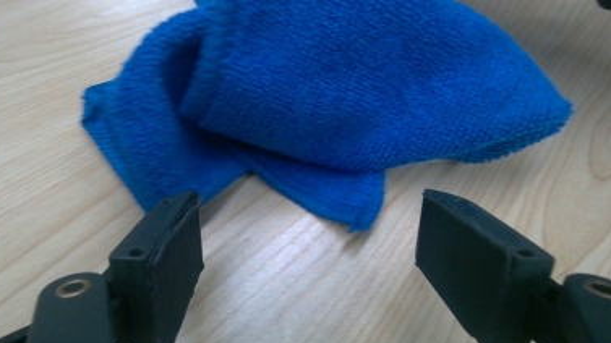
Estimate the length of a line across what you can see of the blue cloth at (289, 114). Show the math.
Physical size ≈ 18.1 cm
Edge pixels: (85, 114), (569, 114)
Apparent size = 569 - 85 = 484 px
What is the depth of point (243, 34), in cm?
10.8
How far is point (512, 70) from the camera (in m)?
0.121
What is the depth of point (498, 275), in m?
0.068
